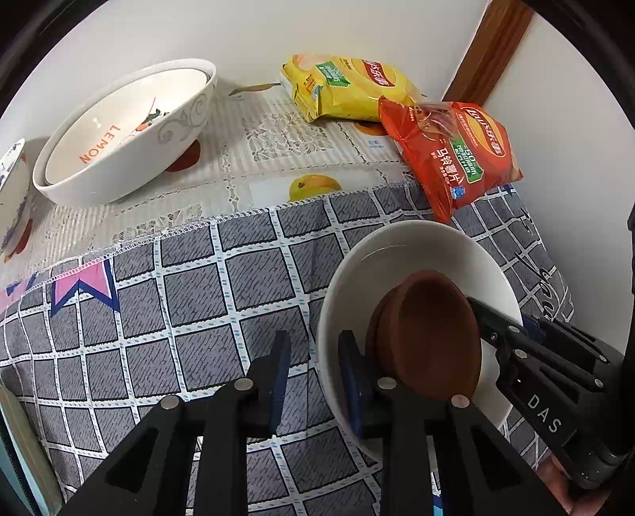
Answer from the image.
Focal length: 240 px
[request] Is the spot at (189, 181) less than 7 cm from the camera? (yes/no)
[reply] No
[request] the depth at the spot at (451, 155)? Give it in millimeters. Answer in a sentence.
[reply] Looking through the camera, the spot at (451, 155) is about 156 mm away.
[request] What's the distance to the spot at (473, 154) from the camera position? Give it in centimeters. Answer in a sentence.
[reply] Relative to the camera, the spot at (473, 154) sits at a depth of 16 cm.
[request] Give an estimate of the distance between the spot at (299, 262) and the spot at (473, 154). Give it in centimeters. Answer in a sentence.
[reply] The actual distance between the spot at (299, 262) and the spot at (473, 154) is close to 18 cm.
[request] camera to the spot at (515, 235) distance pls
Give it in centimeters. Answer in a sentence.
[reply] The z-distance from the camera to the spot at (515, 235) is 20 cm.
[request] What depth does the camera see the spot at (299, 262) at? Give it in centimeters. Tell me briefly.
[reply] The spot at (299, 262) is at a depth of 15 cm.
